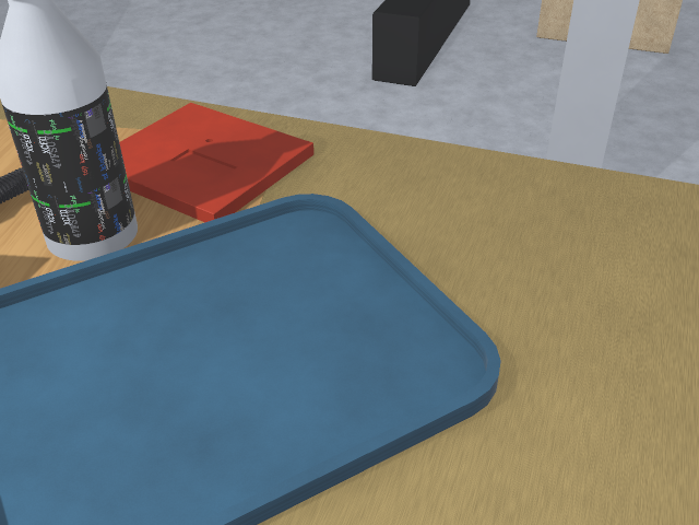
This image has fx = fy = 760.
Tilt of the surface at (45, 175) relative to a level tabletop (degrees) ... 90
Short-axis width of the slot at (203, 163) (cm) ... 2
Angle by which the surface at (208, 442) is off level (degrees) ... 0
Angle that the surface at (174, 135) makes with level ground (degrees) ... 0
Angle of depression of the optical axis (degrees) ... 38
